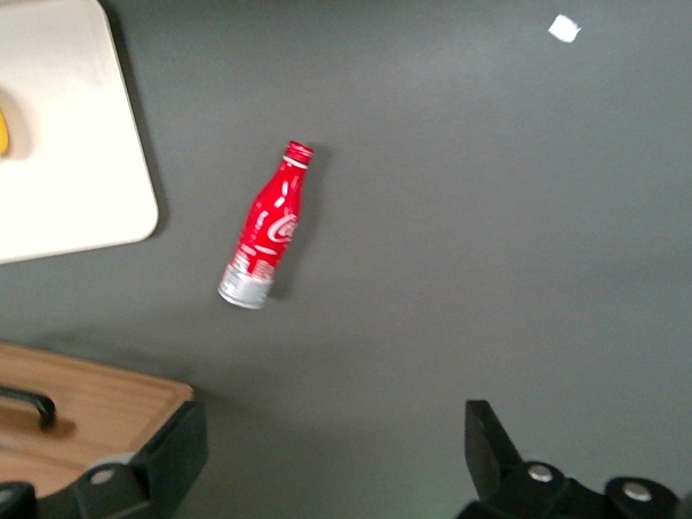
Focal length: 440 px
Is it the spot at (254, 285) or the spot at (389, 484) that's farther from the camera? Checking the spot at (254, 285) against the spot at (389, 484), the farther from the camera turns out to be the spot at (389, 484).
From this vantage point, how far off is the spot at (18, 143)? Seen from the camera, the spot at (18, 143) lies at a depth of 49.2 cm.
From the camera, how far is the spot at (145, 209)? Seen from the camera, the spot at (145, 209) lies at a depth of 50.7 cm.
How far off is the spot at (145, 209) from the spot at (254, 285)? The spot at (145, 209) lies at a distance from the spot at (254, 285) of about 15.7 cm.
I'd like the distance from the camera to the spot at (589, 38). The range from the camera to the spot at (589, 38) is 45.8 cm.
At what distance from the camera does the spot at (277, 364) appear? From the viewpoint of this photo, the spot at (277, 364) is 54.8 cm away.
